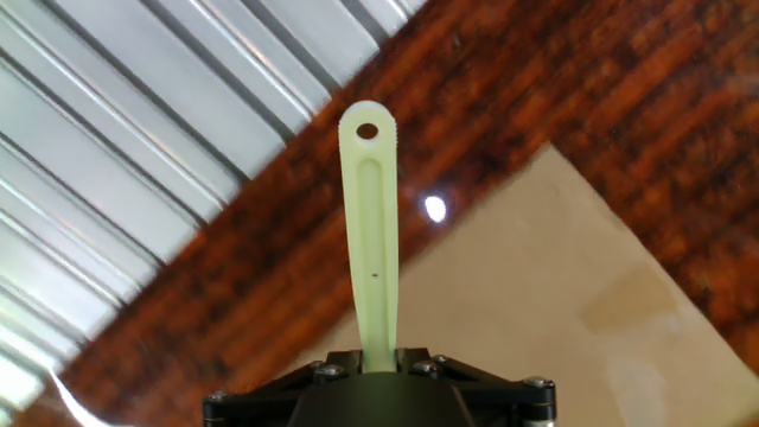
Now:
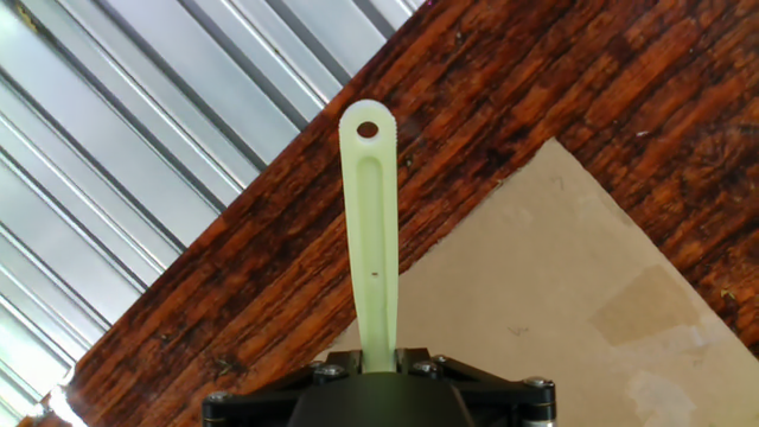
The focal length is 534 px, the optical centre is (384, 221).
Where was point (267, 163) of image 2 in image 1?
[250, 177]
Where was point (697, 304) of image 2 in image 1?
[677, 296]
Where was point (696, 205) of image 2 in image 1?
[685, 206]
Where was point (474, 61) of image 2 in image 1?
[474, 69]
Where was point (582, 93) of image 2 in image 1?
[583, 100]
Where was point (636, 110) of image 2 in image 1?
[636, 118]
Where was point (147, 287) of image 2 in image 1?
[124, 302]
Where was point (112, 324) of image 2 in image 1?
[87, 337]
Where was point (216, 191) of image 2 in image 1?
[197, 208]
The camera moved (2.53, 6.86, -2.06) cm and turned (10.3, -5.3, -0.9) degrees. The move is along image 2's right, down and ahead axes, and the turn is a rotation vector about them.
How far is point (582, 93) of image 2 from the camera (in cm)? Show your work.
In image 1: (583, 100)
Lens distortion: small
Corrected for the turn = (583, 100) rotated by (-10.3, 5.3, 0.9) degrees = (637, 199)
Shift in y = 199 − 93 = 106 px
Pixels from centre = 199 − 221 = -22 px
Depth = (focal length × move down − pixels from centre × move ahead) ÷ shift = (534 × 6.86 − (-22) × (-2.06)) ÷ 106 = (3663.24 − 45.32) ÷ 106 = 3617.92 ÷ 106 = 34.1 cm
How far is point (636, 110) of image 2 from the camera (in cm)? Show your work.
In image 1: (636, 118)
Lens distortion: small
Corrected for the turn = (636, 118) rotated by (-10.3, 5.3, 0.9) degrees = (695, 217)
Shift in y = 217 − 110 = 107 px
Pixels from centre = 217 − 221 = -4 px
Depth = (focal length × move down − pixels from centre × move ahead) ÷ shift = (534 × 6.86 − (-4) × (-2.06)) ÷ 107 = (3663.24 − 8.24) ÷ 107 = 3655 ÷ 107 = 34.2 cm
